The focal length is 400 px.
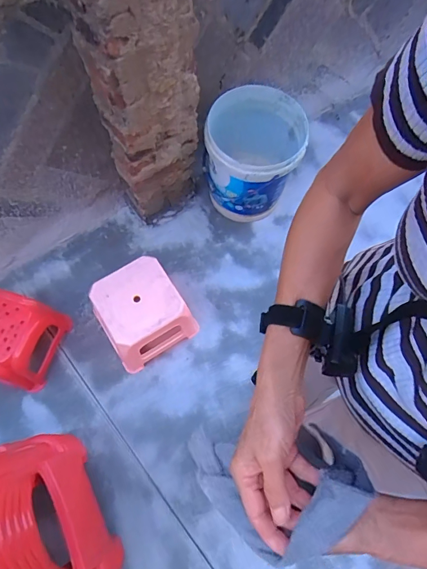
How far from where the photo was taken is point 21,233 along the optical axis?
1239 mm

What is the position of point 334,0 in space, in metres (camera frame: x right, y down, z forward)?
(0.360, -0.847, 1.194)

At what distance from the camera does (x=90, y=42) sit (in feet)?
2.64

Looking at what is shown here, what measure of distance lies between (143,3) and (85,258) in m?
0.82

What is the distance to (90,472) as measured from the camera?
113.4 centimetres

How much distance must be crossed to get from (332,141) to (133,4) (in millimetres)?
1084

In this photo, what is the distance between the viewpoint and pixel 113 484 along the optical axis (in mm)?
1129

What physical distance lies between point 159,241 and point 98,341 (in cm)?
39.2

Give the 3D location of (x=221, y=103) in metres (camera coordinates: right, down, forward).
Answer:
(0.025, -0.542, 1.203)

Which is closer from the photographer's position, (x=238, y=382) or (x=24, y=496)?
(x=24, y=496)

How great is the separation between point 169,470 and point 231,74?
1.17 meters

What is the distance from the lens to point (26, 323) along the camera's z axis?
43.85 inches

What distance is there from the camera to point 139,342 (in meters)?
1.09

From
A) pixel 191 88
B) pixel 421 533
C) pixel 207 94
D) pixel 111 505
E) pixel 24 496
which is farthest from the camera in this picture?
pixel 207 94

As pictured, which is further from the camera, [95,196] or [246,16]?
[95,196]

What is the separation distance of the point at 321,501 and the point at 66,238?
1230mm

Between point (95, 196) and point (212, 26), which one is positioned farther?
point (95, 196)

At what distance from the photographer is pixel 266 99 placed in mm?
1242

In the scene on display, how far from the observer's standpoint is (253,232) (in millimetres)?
1433

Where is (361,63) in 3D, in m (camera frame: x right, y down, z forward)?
(0.547, -0.816, 1.483)

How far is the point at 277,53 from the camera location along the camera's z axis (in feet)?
4.01

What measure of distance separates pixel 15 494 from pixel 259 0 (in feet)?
4.21

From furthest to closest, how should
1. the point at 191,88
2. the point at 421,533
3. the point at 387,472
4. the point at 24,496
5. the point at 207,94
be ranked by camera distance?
1. the point at 207,94
2. the point at 191,88
3. the point at 24,496
4. the point at 387,472
5. the point at 421,533
